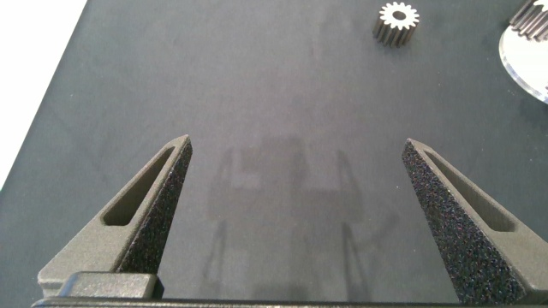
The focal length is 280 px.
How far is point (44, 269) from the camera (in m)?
0.067
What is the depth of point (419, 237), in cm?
23.0
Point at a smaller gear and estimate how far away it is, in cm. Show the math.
Pixel: (396, 24)
Endpoints: (379, 18), (413, 30)
Size in the image = √((413 - 379)² + (30 - 18)²) = 36 px
Physical size ≈ 4.0 cm
Distance = focal length · physical size / size in the image = 280 · 4.0 / 36 = 31.1 cm
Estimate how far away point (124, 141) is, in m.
0.269
